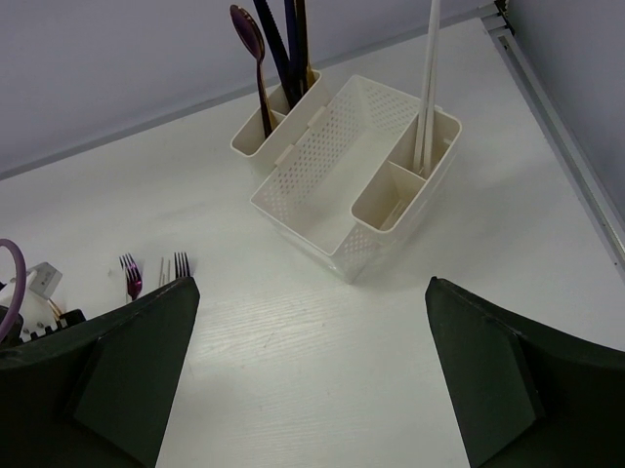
**Straight-line distance, gripper fingertips to the white organizer located at (342, 192)?**
roughly 14.4 inches

**What's the approach distance from the fingertips to the purple spoon?**
Looks like 12.6 inches.

**Before grasping the purple spoon, should you move the gripper right? Return a boolean.**
false

